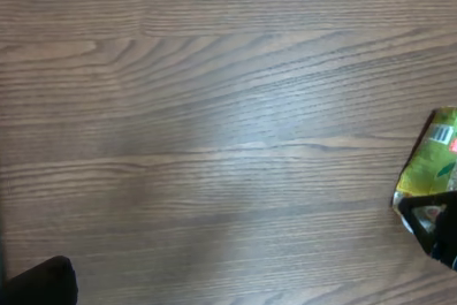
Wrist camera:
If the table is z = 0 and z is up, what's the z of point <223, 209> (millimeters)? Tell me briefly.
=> It's 0 mm up.
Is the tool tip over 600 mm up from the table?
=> No
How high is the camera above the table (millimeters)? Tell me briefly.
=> It's 404 mm up.
